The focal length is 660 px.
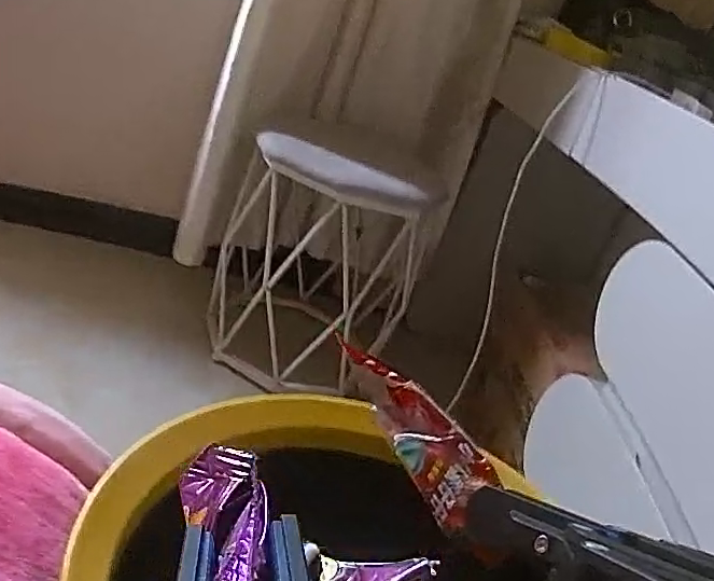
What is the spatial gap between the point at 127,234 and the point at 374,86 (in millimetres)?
665

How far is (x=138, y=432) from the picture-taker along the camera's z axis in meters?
1.008

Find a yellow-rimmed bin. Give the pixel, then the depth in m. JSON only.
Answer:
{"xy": [125, 481], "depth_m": 0.254}

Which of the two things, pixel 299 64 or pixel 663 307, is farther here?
pixel 299 64

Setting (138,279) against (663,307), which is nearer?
(663,307)

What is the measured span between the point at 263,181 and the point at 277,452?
2.702 ft

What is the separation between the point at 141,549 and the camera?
9.80 inches

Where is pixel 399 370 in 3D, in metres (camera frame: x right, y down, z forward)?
(0.092, 0.170, 1.435)

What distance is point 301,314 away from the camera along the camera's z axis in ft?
4.775

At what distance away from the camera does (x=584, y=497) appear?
0.723 metres

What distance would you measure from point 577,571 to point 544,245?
140.2 cm

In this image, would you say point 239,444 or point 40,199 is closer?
point 239,444

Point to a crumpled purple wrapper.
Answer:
(233, 524)

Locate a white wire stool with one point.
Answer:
(324, 265)

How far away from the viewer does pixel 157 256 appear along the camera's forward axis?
1518mm

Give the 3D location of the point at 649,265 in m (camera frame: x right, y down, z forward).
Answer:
(0.345, -0.039, 0.727)

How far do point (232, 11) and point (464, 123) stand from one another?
1.717 feet

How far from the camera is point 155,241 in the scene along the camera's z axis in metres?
1.509

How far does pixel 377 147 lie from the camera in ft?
4.037

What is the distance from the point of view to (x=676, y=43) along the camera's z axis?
111.7cm
